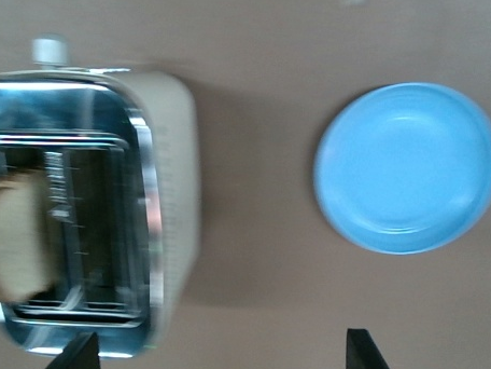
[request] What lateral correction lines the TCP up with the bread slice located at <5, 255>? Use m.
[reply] Approximately 0.174 m left.
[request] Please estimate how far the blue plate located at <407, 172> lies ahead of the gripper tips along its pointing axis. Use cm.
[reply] About 32.1 cm.
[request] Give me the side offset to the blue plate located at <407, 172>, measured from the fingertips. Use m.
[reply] Looks like 0.189 m right.
